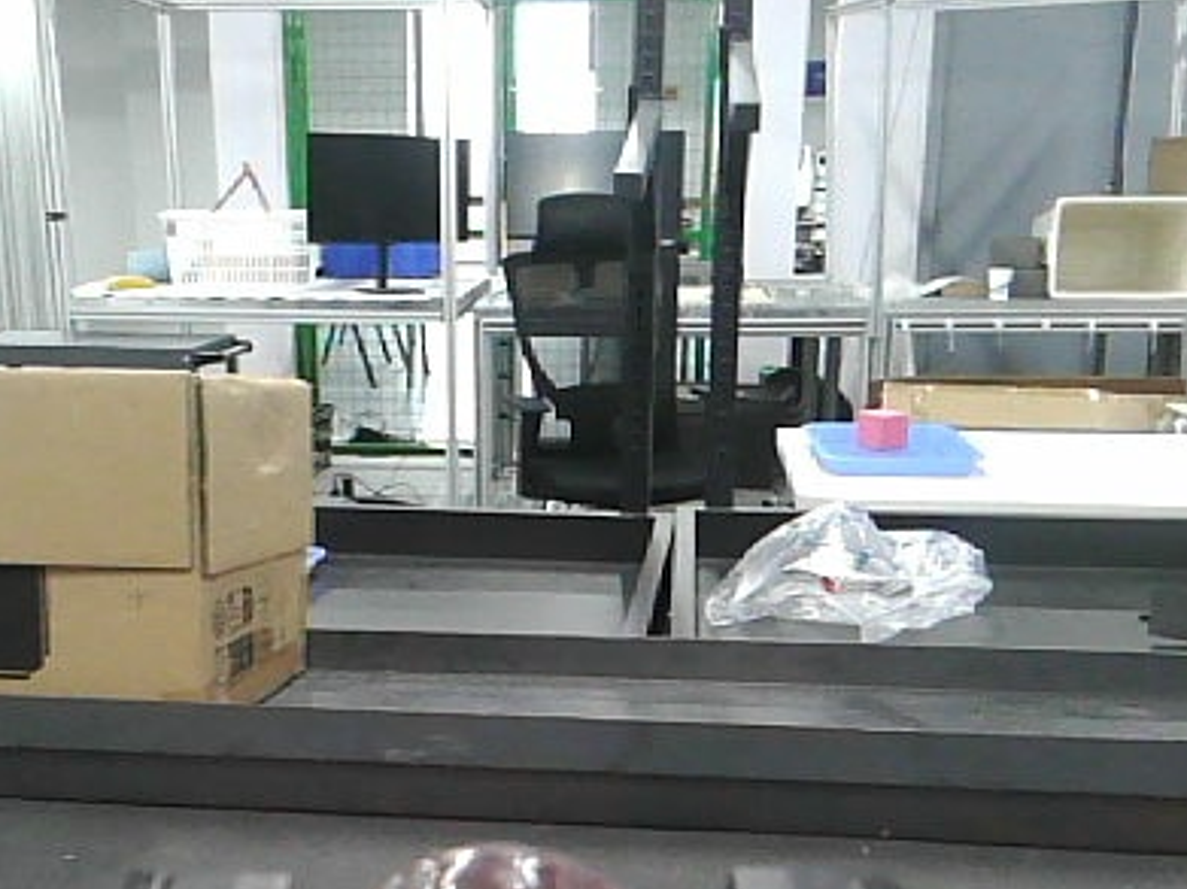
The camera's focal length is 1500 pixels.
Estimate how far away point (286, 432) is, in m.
1.118
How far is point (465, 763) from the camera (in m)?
0.959
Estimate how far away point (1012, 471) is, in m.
2.049
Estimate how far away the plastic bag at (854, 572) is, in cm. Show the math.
Actual span: about 25.8 cm
Edge pixels: (741, 559), (988, 588)
Span in the image = sqrt((988 - 741)^2 + (588 - 559)^2) = 249 px
Distance = focal length * actual span / span in the image = 1500 * 25.8 / 249 = 155.4 cm
